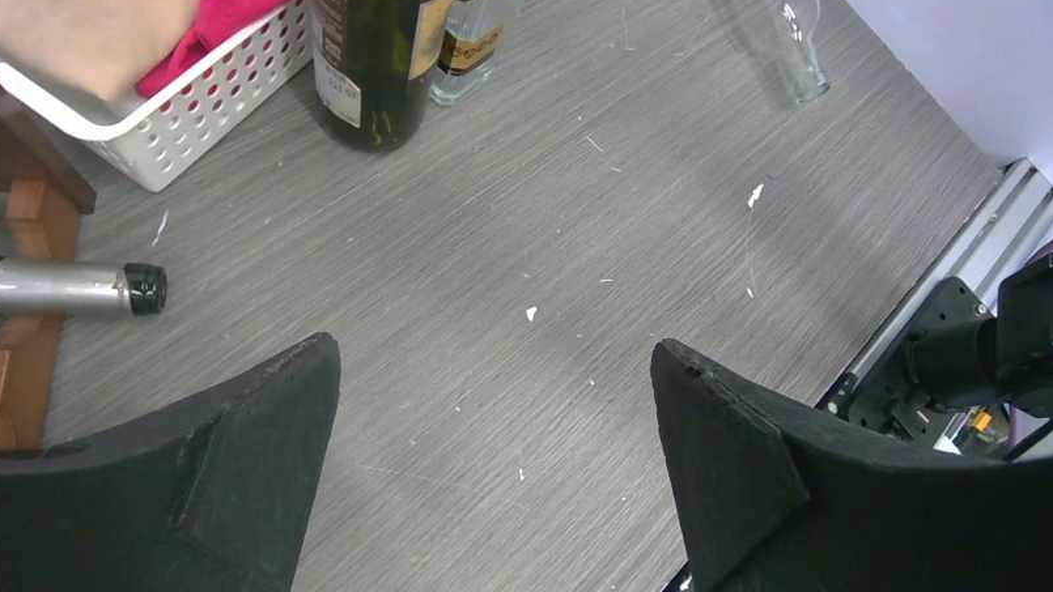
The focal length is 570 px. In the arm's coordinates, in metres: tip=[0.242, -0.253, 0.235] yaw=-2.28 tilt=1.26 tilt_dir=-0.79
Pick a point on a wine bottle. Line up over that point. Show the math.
Wine bottle: pixel (4, 285)
Spot straight below the gripper: (407, 438)
Gap right in the image ≈ -0.205 m
Gap up in the image ≈ 0.060 m
Image right, in the arm's axes = (cos(yaw), sin(yaw)) = (cos(-2.28), sin(-2.28)) = (-0.651, -0.759)
Image up, in the arm's axes = (-sin(yaw), cos(yaw)) = (0.759, -0.651)
Move = gap right * image right + gap up * image up = -0.205 * (-0.651, -0.759) + 0.060 * (0.759, -0.651) = (0.179, 0.117) m
Goal = tip + move = (0.242, -0.253) + (0.179, 0.117) = (0.421, -0.136) m
Length of the move = sqrt(0.179^2 + 0.117^2) = 0.214 m
Already lined up (within 0.02 m)? 0.214 >= 0.02, so no
